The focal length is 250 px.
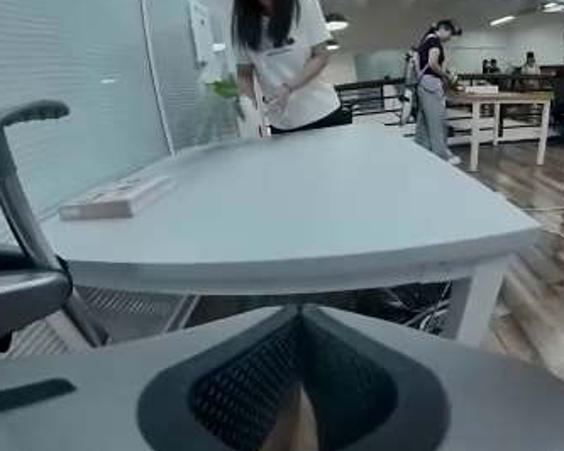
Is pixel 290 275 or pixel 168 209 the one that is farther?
pixel 168 209

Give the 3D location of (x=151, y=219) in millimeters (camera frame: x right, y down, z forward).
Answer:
(-233, -6, 437)

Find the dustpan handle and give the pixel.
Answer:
(19, 197)

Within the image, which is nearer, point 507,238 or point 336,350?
point 336,350

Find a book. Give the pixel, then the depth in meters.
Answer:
[117,197], 0.481 meters

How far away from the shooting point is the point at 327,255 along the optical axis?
259 millimetres

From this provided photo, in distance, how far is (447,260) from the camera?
0.258 m

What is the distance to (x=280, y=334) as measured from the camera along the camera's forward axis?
0.314ft

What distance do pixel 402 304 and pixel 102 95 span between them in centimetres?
134.3

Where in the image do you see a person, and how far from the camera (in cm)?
(280, 44), 87.1 cm

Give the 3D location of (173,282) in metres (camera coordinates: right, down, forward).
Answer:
(-0.142, 0.076, 0.327)

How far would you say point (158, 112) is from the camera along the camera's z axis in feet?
3.454

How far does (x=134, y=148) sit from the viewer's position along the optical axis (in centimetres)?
92.4

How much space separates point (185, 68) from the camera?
4.092 feet

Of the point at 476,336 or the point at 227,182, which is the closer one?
the point at 476,336

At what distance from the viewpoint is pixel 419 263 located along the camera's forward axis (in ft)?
0.805

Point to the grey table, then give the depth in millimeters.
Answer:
[319, 207], 359 millimeters

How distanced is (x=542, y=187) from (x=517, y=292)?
1375 millimetres

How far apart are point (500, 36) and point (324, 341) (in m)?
5.459

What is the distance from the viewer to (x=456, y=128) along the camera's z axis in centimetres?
271.7

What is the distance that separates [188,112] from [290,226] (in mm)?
1276
